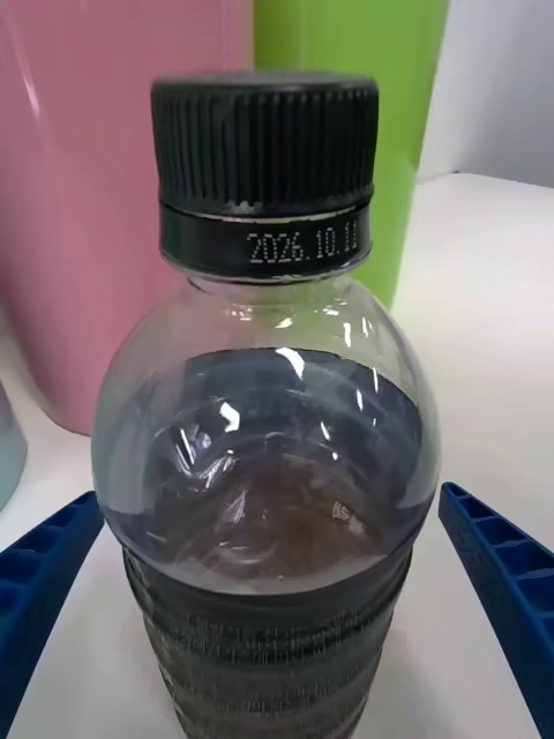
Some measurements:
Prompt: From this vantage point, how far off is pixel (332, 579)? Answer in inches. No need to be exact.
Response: 3 inches

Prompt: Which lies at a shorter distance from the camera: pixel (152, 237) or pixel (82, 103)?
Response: pixel (82, 103)

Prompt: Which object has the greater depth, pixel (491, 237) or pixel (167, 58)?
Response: pixel (491, 237)

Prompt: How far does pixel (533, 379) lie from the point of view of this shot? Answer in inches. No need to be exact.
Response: 12 inches

